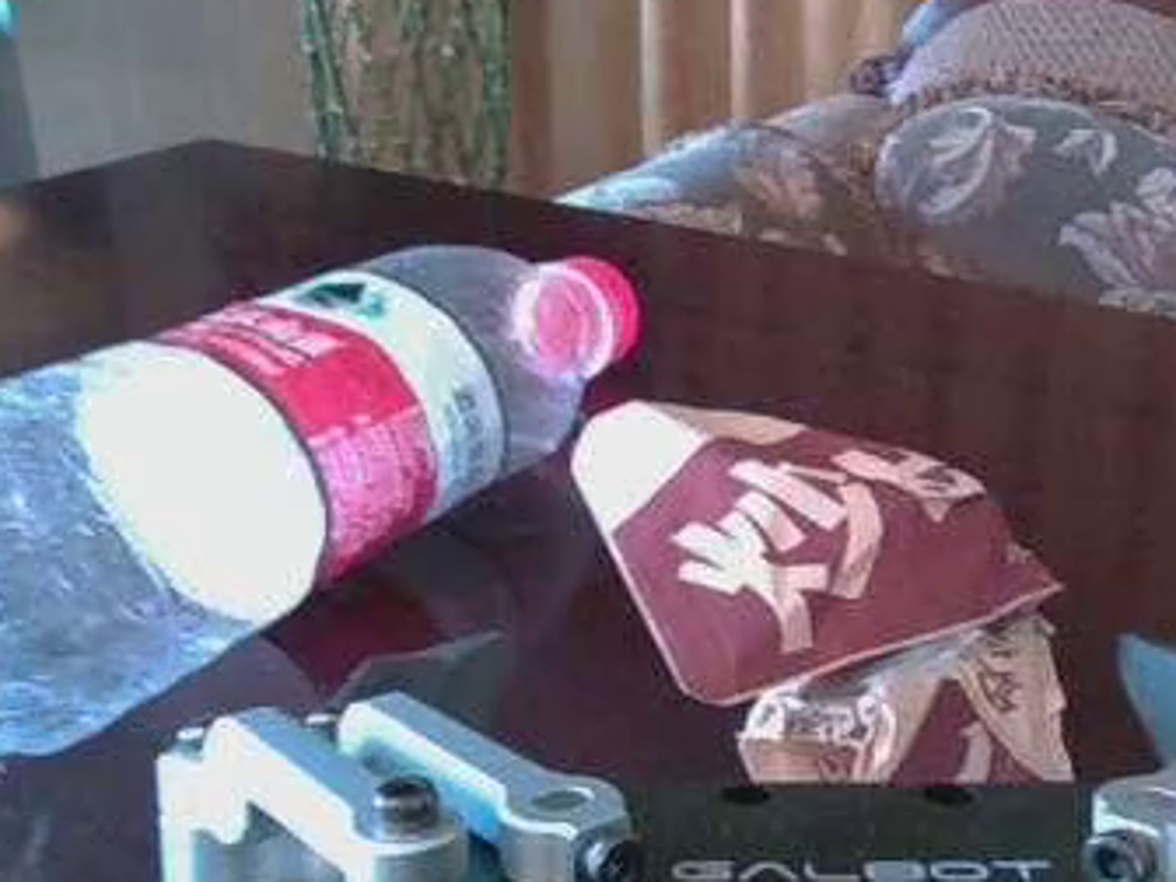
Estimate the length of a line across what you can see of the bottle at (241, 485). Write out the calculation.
True size ≈ 5.8 cm
Endpoints: (166, 334), (299, 600)
Size in the image = sqrt((299 - 166)^2 + (600 - 334)^2) = 297 px
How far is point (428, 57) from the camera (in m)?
2.10
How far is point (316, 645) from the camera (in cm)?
27.9
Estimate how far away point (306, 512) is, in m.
0.26
